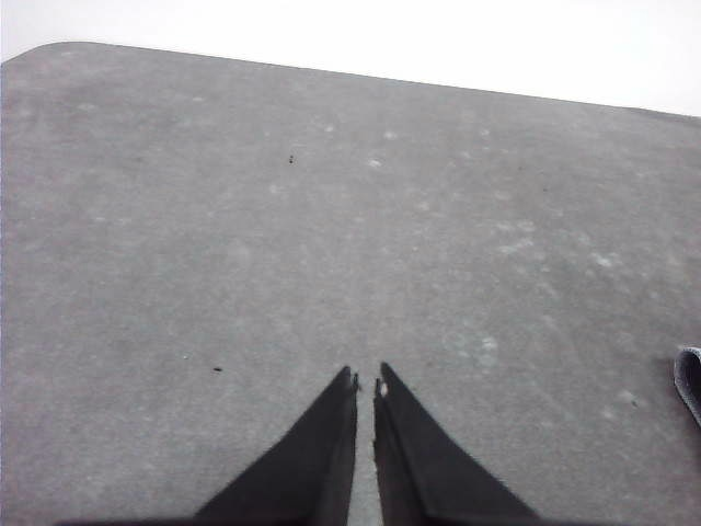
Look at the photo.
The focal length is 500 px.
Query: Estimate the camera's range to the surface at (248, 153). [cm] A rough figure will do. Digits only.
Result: 46
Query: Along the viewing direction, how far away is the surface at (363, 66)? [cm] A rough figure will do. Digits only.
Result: 68
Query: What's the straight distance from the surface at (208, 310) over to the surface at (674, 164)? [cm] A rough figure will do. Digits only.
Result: 54
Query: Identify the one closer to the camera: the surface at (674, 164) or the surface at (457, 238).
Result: surface at (457, 238)
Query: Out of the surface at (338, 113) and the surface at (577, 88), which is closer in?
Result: surface at (338, 113)
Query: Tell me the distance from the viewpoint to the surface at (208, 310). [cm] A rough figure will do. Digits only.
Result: 29
